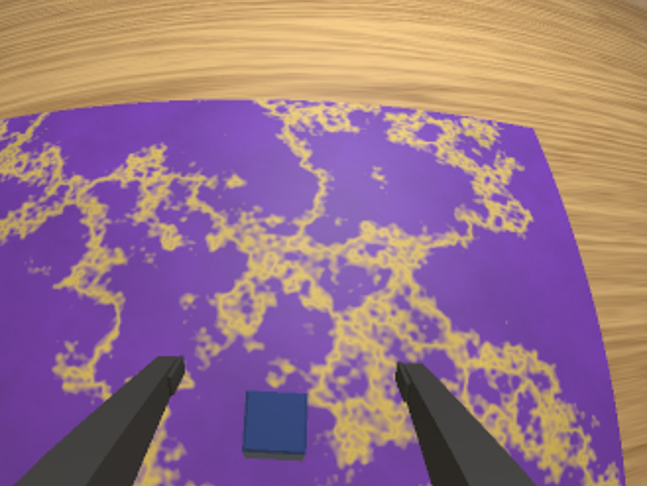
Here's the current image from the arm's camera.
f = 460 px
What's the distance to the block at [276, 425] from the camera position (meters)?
0.213
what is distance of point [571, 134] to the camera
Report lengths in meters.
0.426
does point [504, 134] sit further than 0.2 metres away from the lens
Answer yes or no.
Yes.
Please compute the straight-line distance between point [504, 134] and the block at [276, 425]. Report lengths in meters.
0.333
